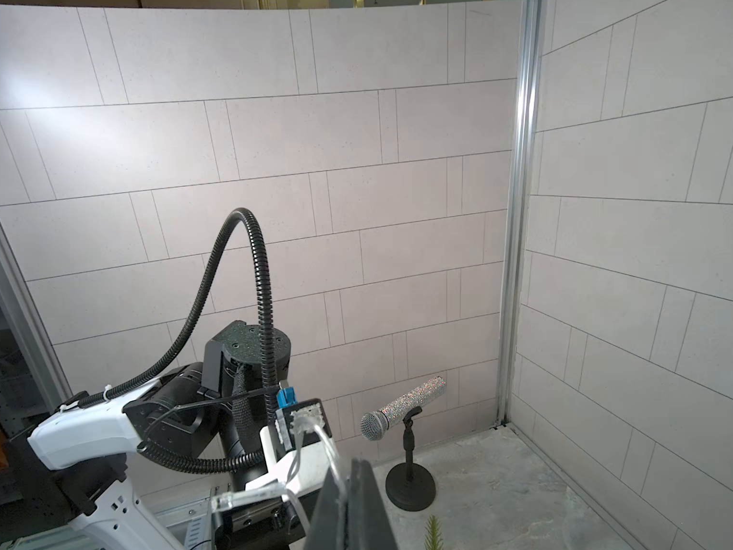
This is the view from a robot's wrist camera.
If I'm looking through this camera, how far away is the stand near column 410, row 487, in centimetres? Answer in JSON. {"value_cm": 73.3}
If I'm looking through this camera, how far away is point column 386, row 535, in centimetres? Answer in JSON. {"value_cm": 6.4}
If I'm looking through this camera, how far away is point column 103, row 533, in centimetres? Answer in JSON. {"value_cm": 38.2}
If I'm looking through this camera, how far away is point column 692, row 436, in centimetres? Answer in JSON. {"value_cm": 52.5}
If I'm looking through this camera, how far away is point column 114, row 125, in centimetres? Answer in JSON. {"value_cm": 53.9}
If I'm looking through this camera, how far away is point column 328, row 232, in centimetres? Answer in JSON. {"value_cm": 69.5}
